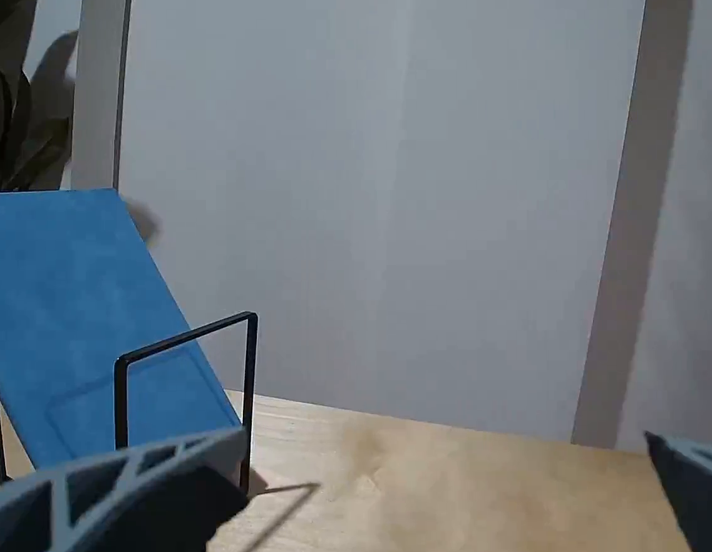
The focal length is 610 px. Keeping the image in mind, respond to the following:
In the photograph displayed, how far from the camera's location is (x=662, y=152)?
4.593 ft

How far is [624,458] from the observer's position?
1.743ft

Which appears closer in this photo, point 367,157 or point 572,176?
point 572,176

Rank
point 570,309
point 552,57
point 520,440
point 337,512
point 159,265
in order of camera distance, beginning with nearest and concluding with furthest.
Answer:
point 337,512, point 520,440, point 552,57, point 570,309, point 159,265

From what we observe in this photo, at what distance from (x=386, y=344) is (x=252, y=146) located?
62.9 cm

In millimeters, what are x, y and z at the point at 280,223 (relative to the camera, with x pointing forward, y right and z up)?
(1638, -204, 135)

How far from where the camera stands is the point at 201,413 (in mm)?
422

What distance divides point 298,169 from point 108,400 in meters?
1.274

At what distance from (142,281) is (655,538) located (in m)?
0.417

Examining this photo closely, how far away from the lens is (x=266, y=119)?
1597mm

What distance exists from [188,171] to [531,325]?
3.236 ft

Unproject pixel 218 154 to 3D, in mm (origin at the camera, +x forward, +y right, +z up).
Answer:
(1645, -368, 319)

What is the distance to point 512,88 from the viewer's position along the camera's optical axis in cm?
127.4

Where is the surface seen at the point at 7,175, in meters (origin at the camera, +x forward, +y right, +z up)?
(1.455, -0.828, 0.233)

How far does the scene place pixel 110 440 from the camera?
36.2 cm

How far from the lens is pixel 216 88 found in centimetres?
161.4

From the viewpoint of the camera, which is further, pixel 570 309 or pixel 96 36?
pixel 96 36

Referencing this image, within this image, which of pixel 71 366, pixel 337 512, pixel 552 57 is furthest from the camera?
pixel 552 57

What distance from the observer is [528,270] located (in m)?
1.336

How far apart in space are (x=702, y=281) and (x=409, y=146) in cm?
82.4

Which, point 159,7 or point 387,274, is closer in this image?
point 387,274

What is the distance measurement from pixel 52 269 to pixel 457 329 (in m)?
1.098

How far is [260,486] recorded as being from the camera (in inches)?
18.25
